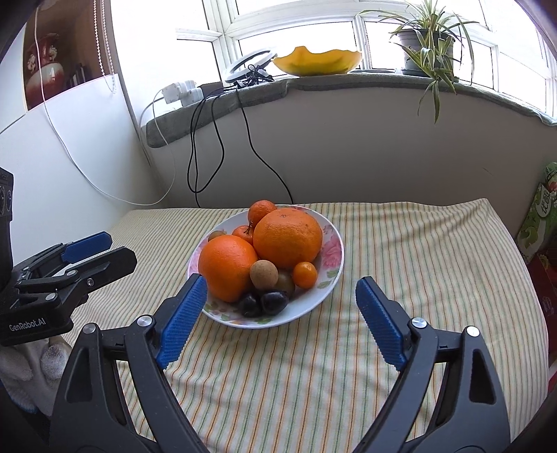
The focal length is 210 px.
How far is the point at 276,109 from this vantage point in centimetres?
38.7

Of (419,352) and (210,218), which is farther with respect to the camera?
(210,218)

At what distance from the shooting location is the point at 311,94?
0.353m

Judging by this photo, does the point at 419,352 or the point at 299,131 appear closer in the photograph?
the point at 419,352

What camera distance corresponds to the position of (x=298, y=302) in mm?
189

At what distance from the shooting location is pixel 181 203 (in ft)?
2.012

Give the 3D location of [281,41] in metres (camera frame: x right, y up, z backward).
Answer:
(0.007, 0.961, -0.849)

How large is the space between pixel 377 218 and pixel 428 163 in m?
0.236

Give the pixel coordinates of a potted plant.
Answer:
(428,45)

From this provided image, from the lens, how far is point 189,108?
16.75 inches

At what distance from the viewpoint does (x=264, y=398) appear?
133mm

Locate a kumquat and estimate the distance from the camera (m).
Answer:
(305, 275), 0.192 m

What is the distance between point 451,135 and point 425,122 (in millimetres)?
71

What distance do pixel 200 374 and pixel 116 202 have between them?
51.1 cm

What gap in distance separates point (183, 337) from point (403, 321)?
0.091m

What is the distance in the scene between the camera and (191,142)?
1.559 feet

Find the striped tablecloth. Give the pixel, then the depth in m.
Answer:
(418, 261), 0.210 m

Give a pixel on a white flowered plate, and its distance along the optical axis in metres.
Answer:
[331,230], 0.240 metres

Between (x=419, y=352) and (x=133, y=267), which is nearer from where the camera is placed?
(x=419, y=352)

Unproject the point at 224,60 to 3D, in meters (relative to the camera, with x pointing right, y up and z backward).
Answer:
(-0.309, 0.887, -0.907)

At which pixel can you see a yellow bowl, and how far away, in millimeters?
(317,61), 310 millimeters

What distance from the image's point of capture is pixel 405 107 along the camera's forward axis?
315 millimetres
